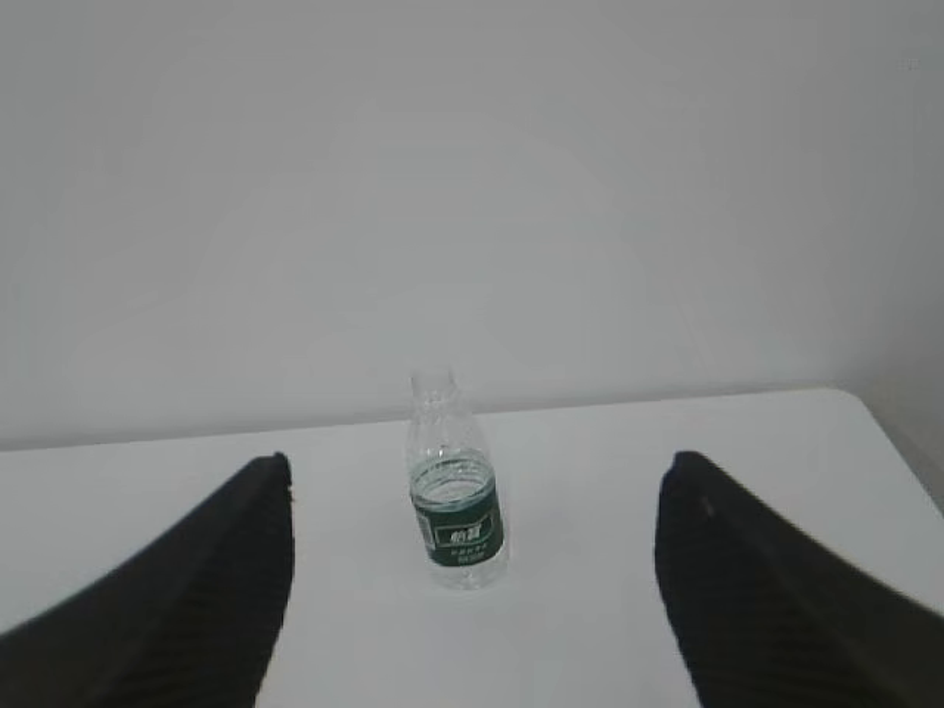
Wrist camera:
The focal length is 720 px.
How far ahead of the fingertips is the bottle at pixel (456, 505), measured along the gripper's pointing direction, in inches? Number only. 12.1
